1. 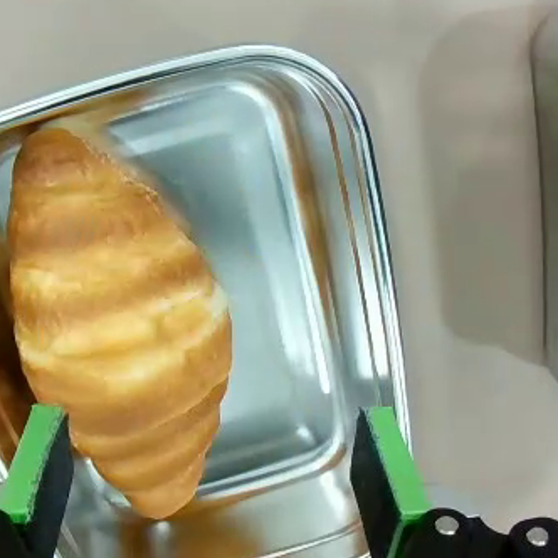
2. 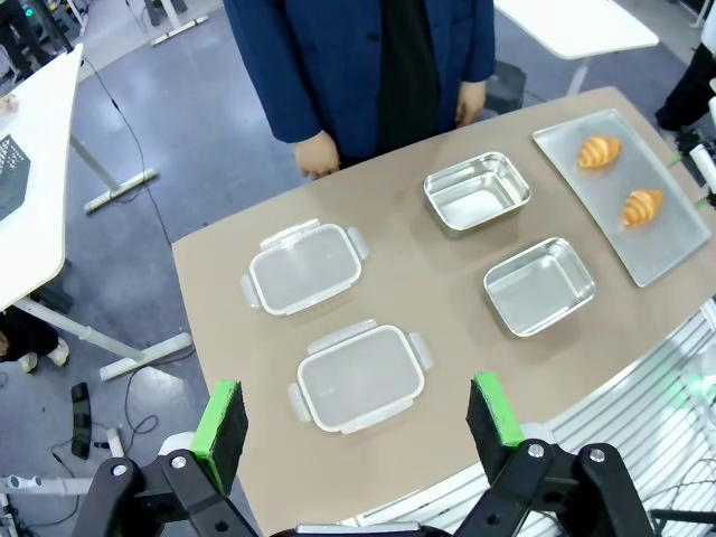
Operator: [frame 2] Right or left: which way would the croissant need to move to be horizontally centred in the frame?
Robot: Left.
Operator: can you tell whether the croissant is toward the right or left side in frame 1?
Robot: Left.
